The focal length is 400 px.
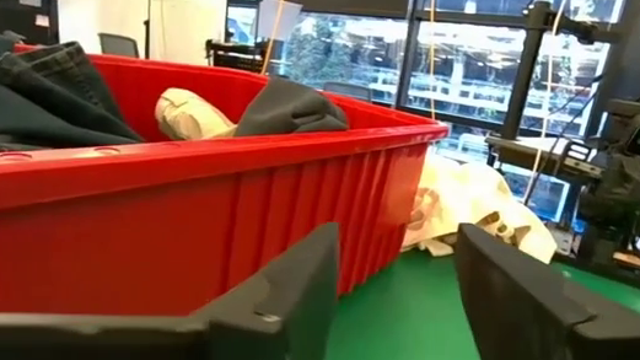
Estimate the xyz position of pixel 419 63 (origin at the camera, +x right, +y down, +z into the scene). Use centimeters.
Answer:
(108.8, -127.3, 424.2)

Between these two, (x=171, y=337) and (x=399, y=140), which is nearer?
(x=171, y=337)

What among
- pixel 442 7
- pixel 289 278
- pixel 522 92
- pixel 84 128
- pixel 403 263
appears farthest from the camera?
pixel 442 7

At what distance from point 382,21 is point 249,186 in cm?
444.7

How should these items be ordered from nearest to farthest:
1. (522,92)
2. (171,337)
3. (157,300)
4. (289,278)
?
(171,337) < (289,278) < (157,300) < (522,92)

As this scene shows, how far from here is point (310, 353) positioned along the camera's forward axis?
7.8cm

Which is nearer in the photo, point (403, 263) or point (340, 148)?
point (340, 148)

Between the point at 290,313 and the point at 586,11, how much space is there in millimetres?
4461

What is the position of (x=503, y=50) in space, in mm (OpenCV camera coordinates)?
(1859, -1310, 3870)

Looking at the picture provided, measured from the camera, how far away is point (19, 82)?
1.300ft

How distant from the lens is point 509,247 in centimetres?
8.5

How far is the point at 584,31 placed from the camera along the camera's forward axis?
1119mm

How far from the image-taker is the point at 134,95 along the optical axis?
636 mm

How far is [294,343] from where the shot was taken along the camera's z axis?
0.214 ft

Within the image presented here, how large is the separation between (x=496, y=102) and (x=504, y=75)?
0.28m

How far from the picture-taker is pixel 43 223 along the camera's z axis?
17.8cm

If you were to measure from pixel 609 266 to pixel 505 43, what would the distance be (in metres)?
3.78

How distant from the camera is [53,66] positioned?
522 millimetres

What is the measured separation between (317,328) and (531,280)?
42 millimetres

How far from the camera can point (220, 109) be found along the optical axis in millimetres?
753

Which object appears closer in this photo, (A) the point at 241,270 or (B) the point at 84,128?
(A) the point at 241,270

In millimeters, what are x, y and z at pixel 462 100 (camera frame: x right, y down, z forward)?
(1518, -850, 4111)

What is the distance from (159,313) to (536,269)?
238 millimetres
